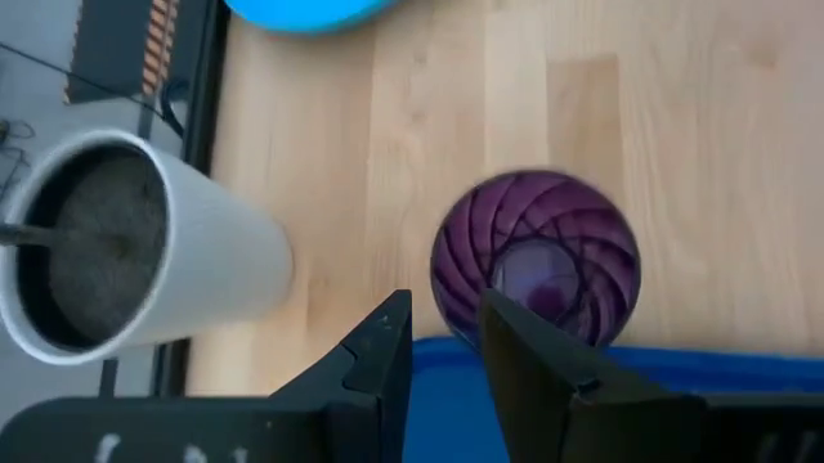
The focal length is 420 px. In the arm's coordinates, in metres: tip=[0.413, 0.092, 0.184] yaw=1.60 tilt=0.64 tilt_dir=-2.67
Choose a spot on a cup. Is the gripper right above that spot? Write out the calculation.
Cup: at (534, 273)
Spot straight below the gripper: (511, 320)
Gap right in the picture ≈ 0.018 m
Gap up in the picture ≈ 0.016 m
Picture right, in the arm's axes = (cos(yaw), sin(yaw)) = (cos(1.60), sin(1.60)) = (-0.029, 1.000)
Picture up, in the arm's axes = (-sin(yaw), cos(yaw)) = (-1.000, -0.029)
Move = gap right × picture right + gap up × picture up = 0.018 × (-0.029, 1.000) + 0.016 × (-1.000, -0.029) = (-0.017, 0.018) m
Target = tip + move = (0.413, 0.092) + (-0.017, 0.018) = (0.396, 0.110) m
Distance to move = √((-0.017)² + 0.018²) = 0.025 m
Lined up (within 0.02 m)? 0.025 ≥ 0.02, so no
